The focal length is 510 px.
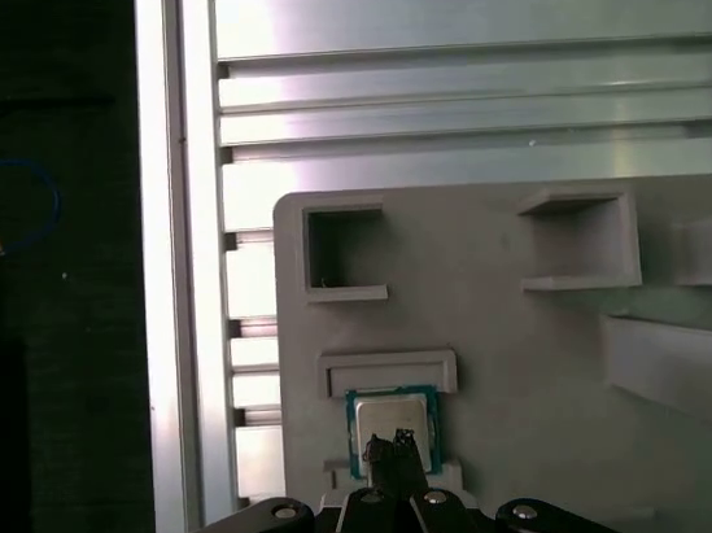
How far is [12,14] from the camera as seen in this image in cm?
112.3

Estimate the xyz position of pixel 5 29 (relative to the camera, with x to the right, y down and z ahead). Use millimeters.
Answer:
(-774, -525, 1123)

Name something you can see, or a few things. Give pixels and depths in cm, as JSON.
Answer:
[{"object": "slatted table", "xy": [466, 83], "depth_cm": 23.5}, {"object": "grey holder block", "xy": [533, 354], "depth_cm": 22.4}]

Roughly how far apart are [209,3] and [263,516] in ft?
0.736

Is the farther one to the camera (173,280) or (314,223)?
(173,280)

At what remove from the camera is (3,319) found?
3.607ft

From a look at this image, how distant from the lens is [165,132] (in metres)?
0.237

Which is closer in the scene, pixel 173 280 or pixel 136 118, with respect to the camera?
pixel 173 280

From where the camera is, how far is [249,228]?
235 mm

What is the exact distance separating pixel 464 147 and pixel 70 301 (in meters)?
1.097

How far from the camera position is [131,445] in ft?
3.561

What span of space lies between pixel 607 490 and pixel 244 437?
16.2 centimetres

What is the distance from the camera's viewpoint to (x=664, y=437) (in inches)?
8.77

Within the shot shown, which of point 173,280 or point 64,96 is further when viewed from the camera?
point 64,96

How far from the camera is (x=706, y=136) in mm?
233

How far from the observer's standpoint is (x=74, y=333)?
1098 mm

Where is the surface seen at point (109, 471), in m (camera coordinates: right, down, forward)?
(-0.519, 0.431, 1.084)

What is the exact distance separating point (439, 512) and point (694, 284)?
0.171m
